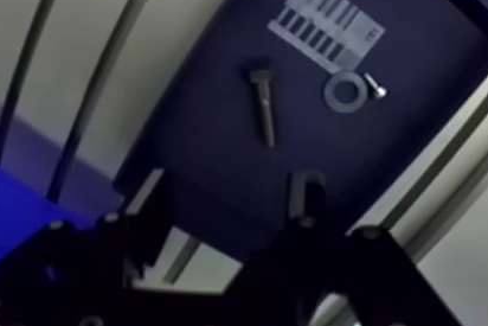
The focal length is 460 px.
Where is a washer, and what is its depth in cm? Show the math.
Pixel: (345, 76)
Endpoints: (323, 92), (367, 92)
Span in pixels = 367 - 323 = 44 px
True span ~ 2.3 cm
Depth = focal length * true span / span in pixels = 460 * 2.3 / 44 = 24.0 cm
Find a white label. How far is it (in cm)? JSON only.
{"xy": [322, 24], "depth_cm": 22.6}
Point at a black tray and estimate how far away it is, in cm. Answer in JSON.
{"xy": [444, 18], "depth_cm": 22.7}
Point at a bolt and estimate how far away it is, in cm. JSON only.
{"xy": [378, 90], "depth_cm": 23.7}
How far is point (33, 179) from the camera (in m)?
0.263
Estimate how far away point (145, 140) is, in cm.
24.3
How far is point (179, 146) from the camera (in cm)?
25.2
